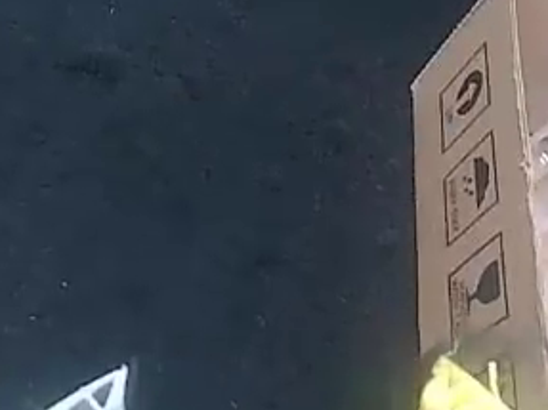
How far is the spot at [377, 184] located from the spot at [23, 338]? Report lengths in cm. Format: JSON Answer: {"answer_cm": 11.7}
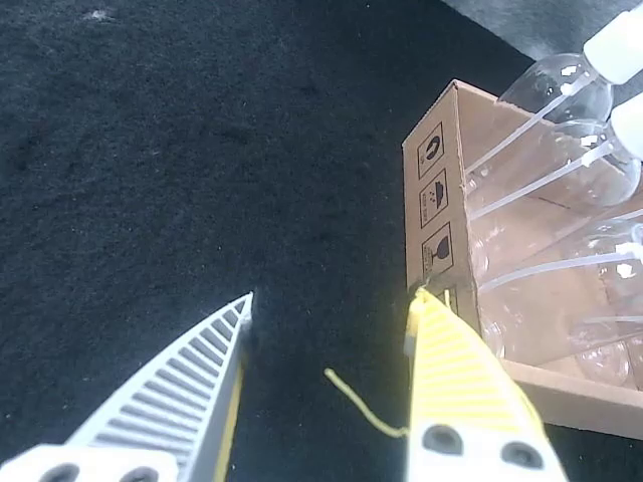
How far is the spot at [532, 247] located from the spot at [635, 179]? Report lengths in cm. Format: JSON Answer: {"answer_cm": 10.3}
